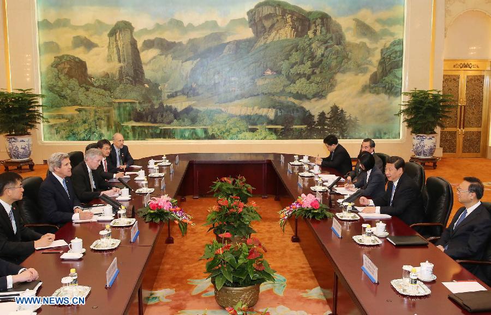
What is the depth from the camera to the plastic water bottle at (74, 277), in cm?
241.0
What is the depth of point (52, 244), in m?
3.152
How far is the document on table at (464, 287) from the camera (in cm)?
246.3
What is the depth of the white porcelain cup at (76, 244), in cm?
296.7
